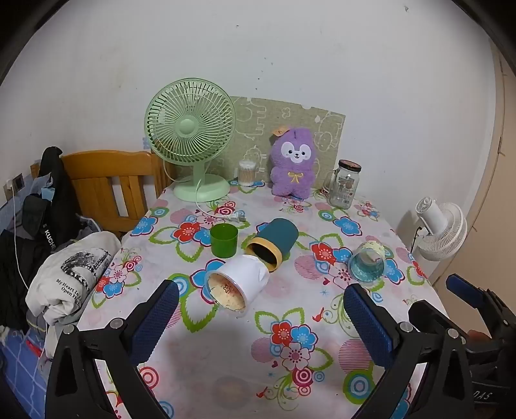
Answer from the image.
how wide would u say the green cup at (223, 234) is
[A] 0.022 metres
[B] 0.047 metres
[B]
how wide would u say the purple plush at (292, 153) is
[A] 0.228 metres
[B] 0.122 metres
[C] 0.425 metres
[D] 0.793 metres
[B]
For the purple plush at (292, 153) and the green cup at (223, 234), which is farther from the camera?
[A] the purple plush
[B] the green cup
[A]
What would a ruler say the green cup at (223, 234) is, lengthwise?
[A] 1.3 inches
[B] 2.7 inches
[B]
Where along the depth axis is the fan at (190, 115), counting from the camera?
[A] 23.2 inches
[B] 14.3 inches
[B]
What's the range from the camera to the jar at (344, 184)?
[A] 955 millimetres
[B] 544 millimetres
[B]
